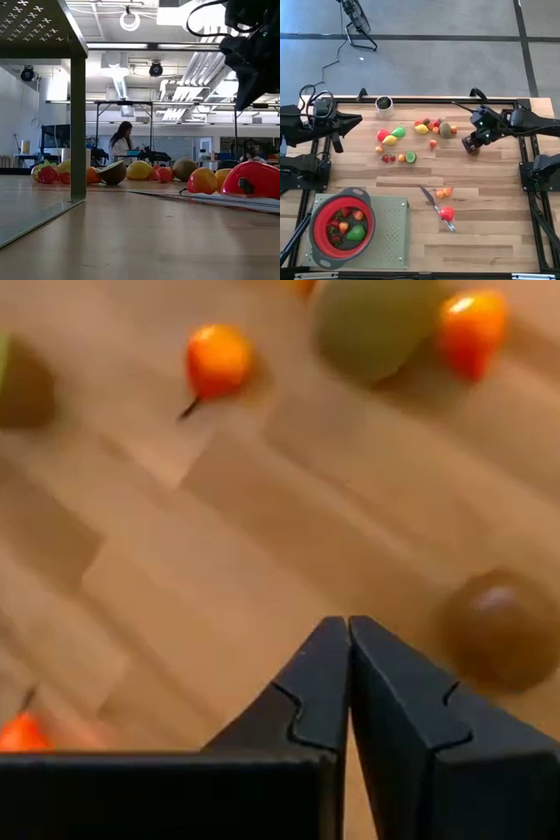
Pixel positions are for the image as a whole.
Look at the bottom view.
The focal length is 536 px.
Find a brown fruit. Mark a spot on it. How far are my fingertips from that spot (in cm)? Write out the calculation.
Where the fingertips would meet: at (354, 634), depth ≈ 10.9 cm
Brown fruit: at (503, 629), depth ≈ 22.1 cm
Forward = object depth − fingertip depth = 22.1 − 10.9 = 11.2 cm
Right of the fingertips ≈ 7.2 cm
Down from the fingertips ≈ 1.7 cm
Straight-line distance = √(forward² + right² + down²) = √(11.2² + 7.2² + 1.7²) = 13.4 cm
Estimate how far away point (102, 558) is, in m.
0.282
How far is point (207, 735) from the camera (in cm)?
26.1
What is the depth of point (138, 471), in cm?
27.9
